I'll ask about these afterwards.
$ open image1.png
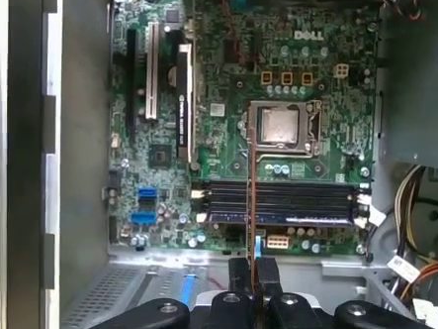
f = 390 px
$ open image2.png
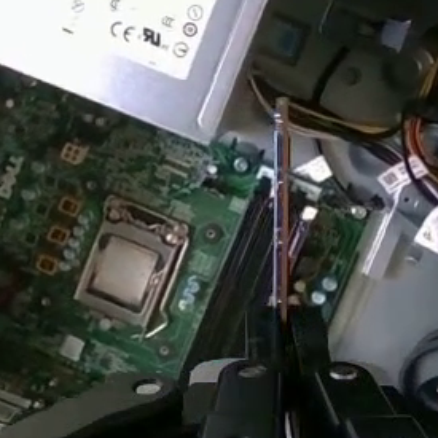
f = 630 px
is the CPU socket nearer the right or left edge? left
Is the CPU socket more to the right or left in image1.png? right
